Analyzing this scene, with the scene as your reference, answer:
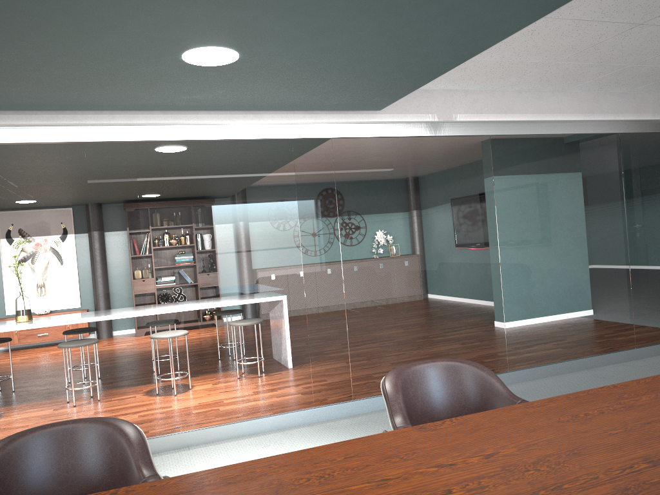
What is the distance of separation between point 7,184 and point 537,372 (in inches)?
210

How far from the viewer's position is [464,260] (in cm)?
420

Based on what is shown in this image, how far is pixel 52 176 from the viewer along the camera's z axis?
18.4 ft

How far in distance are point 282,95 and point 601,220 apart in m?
2.92

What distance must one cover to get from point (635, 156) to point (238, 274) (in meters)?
3.46

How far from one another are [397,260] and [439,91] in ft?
4.02

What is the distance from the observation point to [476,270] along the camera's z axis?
13.9ft

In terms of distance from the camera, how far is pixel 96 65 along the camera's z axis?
249cm

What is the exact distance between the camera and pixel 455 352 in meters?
4.16

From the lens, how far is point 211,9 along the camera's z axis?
79.2 inches

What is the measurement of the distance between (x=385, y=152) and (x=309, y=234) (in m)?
0.80

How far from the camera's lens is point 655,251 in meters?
4.83

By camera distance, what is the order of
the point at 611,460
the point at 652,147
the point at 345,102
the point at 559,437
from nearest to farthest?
the point at 611,460, the point at 559,437, the point at 345,102, the point at 652,147

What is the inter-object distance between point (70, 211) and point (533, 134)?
693 centimetres

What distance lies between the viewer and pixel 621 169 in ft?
15.5

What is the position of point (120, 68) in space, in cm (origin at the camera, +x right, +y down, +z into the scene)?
(-94, -80, 256)

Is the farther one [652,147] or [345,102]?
[652,147]

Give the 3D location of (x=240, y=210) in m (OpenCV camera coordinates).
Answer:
(-0.57, -0.24, 3.64)

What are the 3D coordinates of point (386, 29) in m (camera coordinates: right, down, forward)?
(0.23, -0.90, 2.35)

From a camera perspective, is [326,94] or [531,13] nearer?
[531,13]

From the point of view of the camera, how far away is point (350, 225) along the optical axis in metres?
3.90

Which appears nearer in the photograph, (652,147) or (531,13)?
(531,13)

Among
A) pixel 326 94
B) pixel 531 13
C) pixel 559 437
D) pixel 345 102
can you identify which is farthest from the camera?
pixel 345 102
